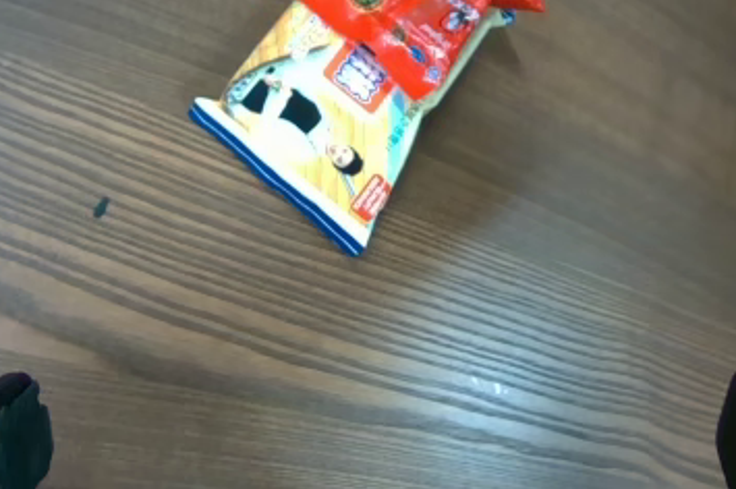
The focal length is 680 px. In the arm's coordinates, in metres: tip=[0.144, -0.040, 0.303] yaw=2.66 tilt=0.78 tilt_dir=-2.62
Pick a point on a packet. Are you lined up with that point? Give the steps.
Packet: at (312, 114)
Where the gripper would land if lowered straight down: (112, 320)
Error right in the image ≈ 0.101 m
Error up in the image ≈ 0.123 m
Image right, in the arm's axes = (cos(yaw), sin(yaw)) = (cos(2.66), sin(2.66)) = (-0.886, 0.463)
Image up, in the arm's axes = (-sin(yaw), cos(yaw)) = (-0.463, -0.886)
Move = error right · image right + error up · image up = 0.101 · (-0.886, 0.463) + 0.123 · (-0.463, -0.886) = (-0.146, -0.062) m
Goal = tip + move = (0.144, -0.040) + (-0.146, -0.062) = (-0.002, -0.102) m
Distance to move = √((-0.146)² + (-0.062)²) = 0.159 m
Lined up (within 0.02 m)? 0.159 ≥ 0.02, so no
